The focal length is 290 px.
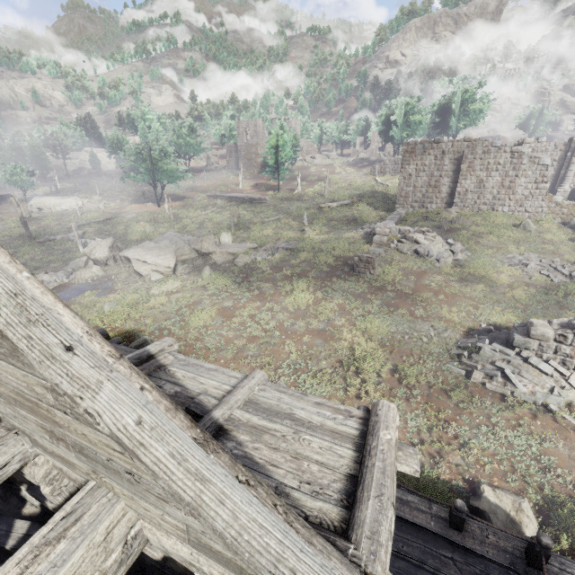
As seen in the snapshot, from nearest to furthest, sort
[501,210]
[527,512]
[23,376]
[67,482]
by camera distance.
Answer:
[23,376] < [67,482] < [527,512] < [501,210]

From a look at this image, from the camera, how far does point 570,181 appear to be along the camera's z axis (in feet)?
95.3

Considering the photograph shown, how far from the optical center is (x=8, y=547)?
488cm

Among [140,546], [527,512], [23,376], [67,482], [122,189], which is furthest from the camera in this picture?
[122,189]

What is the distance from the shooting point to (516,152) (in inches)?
927

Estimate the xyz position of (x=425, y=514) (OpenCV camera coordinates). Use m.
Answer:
(2.55, 4.20, 5.32)

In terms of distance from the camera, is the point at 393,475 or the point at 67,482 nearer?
the point at 393,475

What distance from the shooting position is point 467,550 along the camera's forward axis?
4.93 meters

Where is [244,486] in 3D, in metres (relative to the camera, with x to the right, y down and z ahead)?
(-0.30, 1.42, 2.04)

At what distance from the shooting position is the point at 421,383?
10508 millimetres

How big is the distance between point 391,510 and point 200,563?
1919 millimetres

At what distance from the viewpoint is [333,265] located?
18156 millimetres

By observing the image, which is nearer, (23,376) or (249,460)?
(23,376)

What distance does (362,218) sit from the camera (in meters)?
29.0

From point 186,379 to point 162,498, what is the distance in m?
2.67

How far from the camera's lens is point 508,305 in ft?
47.6

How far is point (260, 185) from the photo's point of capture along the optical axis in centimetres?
5606

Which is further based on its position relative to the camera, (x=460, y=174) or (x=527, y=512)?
(x=460, y=174)

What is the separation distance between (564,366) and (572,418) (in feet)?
7.10

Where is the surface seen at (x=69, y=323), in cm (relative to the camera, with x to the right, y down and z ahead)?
(-166, 28, 219)

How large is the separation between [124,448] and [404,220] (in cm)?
2713

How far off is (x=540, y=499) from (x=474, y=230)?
19.6 metres

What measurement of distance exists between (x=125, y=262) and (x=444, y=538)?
83.9 feet
